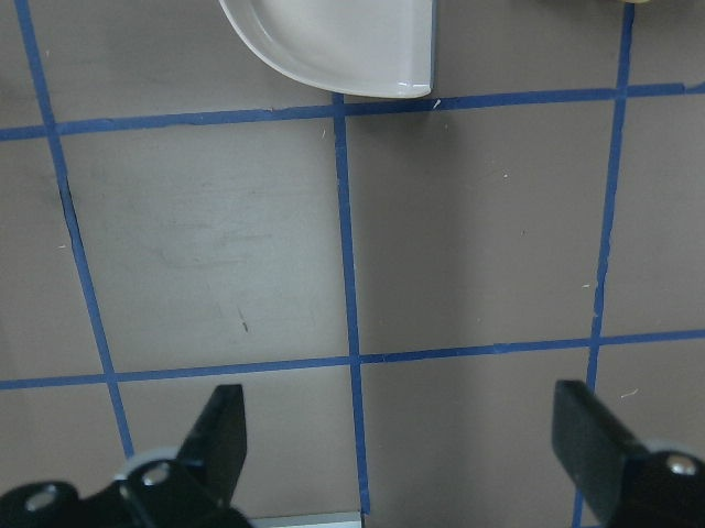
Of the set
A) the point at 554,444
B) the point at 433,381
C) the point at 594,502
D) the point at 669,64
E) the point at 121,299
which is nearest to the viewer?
the point at 594,502

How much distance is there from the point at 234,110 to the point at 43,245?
0.21 metres

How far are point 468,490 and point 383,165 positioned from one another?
0.37m

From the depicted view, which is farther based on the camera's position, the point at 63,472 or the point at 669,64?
the point at 63,472

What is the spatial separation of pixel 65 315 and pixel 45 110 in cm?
18.5

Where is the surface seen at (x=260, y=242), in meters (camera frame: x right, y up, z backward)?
(-0.091, 0.018, -0.466)

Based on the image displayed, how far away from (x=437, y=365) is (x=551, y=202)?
0.624 ft

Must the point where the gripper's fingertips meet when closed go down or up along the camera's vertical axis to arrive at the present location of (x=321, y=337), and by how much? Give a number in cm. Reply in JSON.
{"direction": "down", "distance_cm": 3.3}

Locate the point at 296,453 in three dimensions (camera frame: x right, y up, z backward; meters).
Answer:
(-0.068, -0.201, -0.542)

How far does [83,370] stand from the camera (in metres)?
0.50

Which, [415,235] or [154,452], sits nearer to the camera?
[415,235]

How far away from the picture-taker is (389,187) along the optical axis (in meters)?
0.45

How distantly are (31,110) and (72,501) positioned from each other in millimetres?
429

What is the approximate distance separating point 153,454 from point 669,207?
0.56 metres

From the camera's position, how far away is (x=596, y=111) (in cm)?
44.0

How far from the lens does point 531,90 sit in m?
0.43

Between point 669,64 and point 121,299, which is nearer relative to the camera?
point 669,64

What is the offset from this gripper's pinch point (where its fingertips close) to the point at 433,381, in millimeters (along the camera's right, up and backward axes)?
(61, -81, -361)

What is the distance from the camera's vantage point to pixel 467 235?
1.548 feet

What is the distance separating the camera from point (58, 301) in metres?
0.48

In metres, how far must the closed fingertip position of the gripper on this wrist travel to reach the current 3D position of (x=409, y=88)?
0.31

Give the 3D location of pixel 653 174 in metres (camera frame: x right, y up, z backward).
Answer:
(0.261, 0.079, -0.460)

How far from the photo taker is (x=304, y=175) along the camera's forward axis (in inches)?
17.64

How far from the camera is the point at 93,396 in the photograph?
51.1 centimetres

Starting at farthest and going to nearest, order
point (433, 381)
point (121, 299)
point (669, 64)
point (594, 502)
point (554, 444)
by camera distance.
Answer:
point (433, 381)
point (121, 299)
point (669, 64)
point (554, 444)
point (594, 502)

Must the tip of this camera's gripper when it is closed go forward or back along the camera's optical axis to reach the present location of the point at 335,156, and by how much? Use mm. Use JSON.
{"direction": "forward", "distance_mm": 285}

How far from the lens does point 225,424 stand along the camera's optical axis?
4.85 inches
